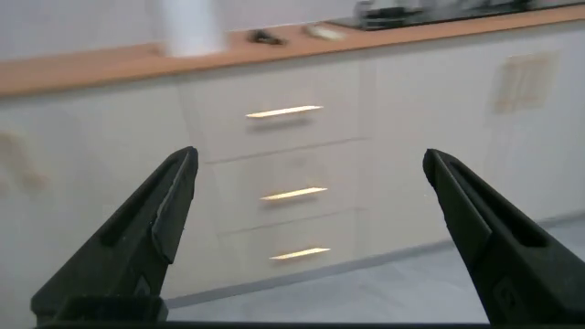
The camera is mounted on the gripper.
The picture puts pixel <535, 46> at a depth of 70.2 centimeters.
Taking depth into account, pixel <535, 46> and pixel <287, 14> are 76.3 centimeters apart.
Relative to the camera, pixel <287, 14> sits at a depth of 109.7 centimeters.
